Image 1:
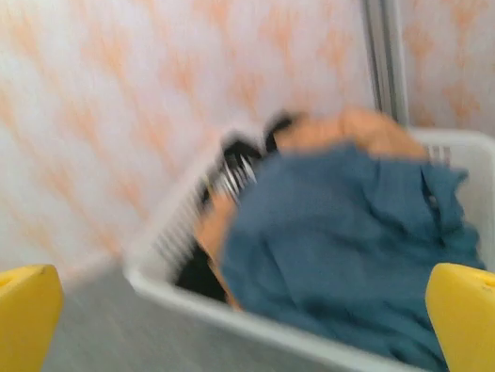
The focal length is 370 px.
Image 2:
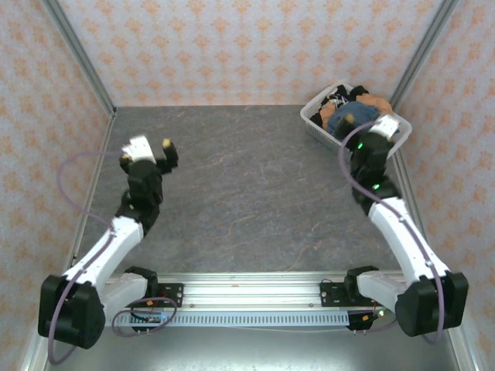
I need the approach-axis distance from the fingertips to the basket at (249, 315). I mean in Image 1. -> 0.152 meters
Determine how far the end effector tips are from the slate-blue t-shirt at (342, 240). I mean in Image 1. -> 0.245 meters
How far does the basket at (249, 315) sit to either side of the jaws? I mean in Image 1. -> 0.005 meters to the right
